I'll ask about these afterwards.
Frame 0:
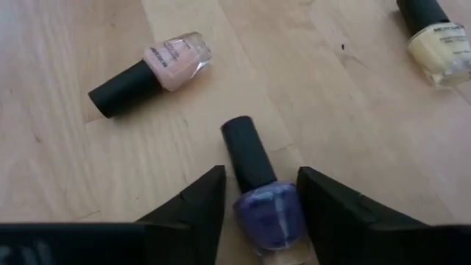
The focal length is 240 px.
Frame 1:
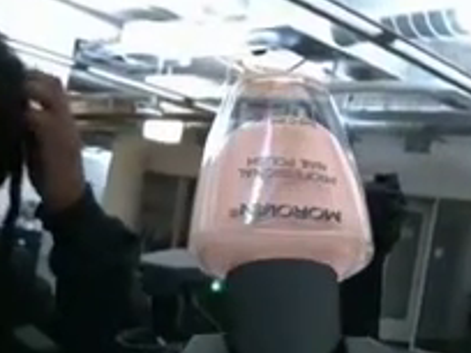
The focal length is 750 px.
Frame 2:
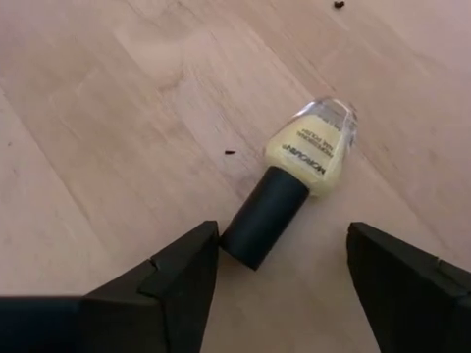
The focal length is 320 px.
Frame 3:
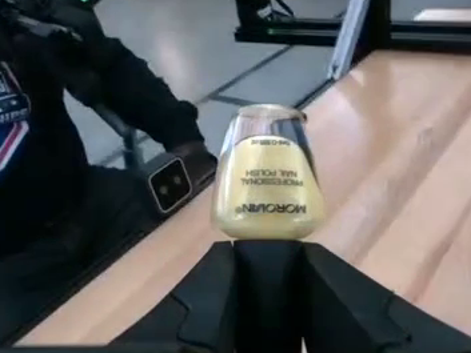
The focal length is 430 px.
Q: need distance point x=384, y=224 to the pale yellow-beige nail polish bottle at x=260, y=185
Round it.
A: 29 cm.
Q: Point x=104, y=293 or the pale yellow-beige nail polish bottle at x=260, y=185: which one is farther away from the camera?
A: Point x=104, y=293.
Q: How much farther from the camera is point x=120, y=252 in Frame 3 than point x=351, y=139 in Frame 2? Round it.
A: 29 cm.
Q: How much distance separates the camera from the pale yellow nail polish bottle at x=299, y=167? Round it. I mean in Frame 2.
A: 10 cm.
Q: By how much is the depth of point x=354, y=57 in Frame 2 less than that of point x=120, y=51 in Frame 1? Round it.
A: 484 cm.
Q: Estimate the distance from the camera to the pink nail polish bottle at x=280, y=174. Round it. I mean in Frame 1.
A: 11 cm.
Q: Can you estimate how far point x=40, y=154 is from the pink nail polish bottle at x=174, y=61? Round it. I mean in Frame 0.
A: 7 cm.
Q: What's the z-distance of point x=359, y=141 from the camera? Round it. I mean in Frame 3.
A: 47 cm.
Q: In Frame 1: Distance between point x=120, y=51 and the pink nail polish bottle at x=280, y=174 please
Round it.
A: 498 cm.
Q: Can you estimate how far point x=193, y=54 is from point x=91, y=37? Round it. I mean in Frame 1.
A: 67 cm.
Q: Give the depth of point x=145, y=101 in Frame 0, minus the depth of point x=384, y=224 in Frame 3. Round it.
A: -25 cm.
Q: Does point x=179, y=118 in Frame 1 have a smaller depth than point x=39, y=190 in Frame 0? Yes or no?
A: No.
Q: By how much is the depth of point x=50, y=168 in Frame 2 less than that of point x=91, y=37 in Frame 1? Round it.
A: 481 cm.
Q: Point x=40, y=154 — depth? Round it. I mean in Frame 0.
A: 10 cm.
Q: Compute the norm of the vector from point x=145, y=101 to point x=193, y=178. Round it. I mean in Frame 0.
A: 4 cm.
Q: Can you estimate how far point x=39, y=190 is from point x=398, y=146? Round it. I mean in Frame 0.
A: 15 cm.
